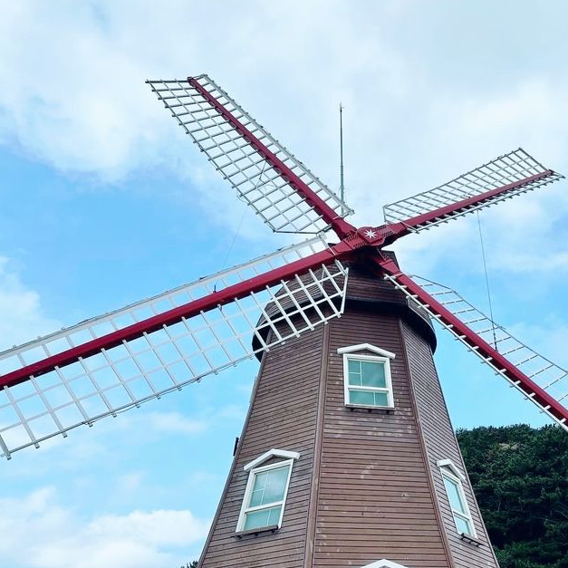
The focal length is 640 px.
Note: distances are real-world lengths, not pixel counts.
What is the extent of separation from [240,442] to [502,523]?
56.9ft

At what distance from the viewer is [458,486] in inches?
380

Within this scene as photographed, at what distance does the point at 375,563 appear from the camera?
7630mm

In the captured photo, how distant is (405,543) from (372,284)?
4398 millimetres

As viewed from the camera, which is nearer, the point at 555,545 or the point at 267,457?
the point at 267,457

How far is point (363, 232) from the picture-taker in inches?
439

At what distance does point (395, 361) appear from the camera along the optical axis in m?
10.2

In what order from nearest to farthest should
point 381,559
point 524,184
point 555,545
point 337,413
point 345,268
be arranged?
point 381,559, point 337,413, point 345,268, point 524,184, point 555,545

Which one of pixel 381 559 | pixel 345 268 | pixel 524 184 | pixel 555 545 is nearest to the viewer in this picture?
pixel 381 559

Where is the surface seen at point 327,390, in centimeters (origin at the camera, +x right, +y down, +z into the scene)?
(65, 160, 950)

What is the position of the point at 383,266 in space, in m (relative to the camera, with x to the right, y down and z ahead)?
(1.70, -0.29, 10.85)

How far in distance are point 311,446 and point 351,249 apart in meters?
3.58

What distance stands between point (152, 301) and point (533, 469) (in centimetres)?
2011

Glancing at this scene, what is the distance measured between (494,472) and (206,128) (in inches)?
775

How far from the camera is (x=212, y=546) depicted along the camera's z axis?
8.79 meters

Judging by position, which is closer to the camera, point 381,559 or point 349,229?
point 381,559

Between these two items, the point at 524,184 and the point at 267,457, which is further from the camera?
the point at 524,184

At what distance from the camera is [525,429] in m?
30.6

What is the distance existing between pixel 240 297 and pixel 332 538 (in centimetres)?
378

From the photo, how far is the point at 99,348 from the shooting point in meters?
8.55

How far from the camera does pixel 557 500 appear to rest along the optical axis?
73.6 feet

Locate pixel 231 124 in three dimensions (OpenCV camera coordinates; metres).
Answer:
(-1.16, -3.51, 14.02)

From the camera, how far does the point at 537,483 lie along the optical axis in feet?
75.7
